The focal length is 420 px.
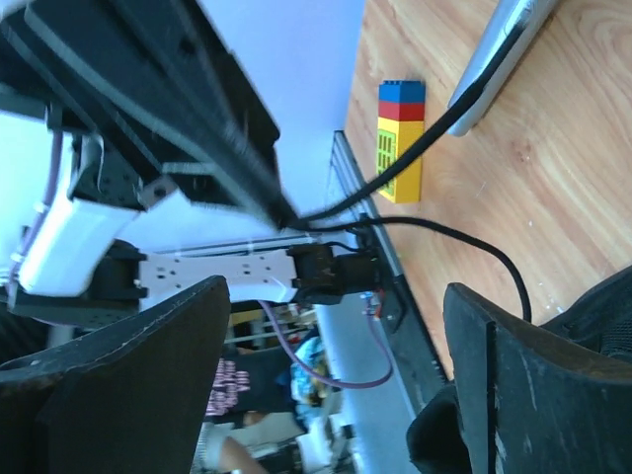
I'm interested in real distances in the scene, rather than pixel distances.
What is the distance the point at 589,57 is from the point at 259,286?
441 millimetres

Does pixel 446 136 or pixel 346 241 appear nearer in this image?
pixel 446 136

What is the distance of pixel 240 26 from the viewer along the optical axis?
2.127ft

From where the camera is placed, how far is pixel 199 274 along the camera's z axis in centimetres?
54.6

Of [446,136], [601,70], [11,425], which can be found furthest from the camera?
[446,136]

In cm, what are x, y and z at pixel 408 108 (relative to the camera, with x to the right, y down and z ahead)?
(10.4, -14.4, 46.5)

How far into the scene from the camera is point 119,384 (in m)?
0.082

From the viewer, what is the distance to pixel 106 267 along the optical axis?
1.652ft

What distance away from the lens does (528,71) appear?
11.95 inches

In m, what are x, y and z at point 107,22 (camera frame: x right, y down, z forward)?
(-0.080, -0.083, 0.169)

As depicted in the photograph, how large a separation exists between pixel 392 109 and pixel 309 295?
27.7cm

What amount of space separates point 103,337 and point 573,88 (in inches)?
11.78

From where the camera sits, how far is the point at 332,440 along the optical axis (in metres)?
1.114

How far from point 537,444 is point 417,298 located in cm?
48.9

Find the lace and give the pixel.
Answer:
(466, 240)

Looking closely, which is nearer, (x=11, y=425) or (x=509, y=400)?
(x=11, y=425)

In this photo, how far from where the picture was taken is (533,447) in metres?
0.071

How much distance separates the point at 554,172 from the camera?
11.39 inches
